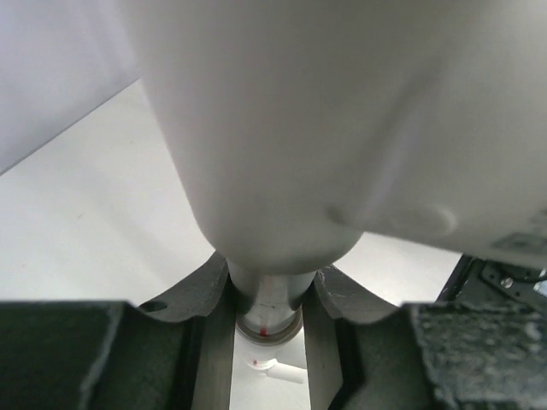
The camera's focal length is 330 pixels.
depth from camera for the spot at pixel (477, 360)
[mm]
30 millimeters
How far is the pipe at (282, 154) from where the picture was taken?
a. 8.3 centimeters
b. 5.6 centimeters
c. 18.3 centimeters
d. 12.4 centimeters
b
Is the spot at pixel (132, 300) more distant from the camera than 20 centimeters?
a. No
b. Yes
b
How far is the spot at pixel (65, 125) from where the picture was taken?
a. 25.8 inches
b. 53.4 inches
a
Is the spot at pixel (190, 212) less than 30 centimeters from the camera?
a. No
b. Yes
a
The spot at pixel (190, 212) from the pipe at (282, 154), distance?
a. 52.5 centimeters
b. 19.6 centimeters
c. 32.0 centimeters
a
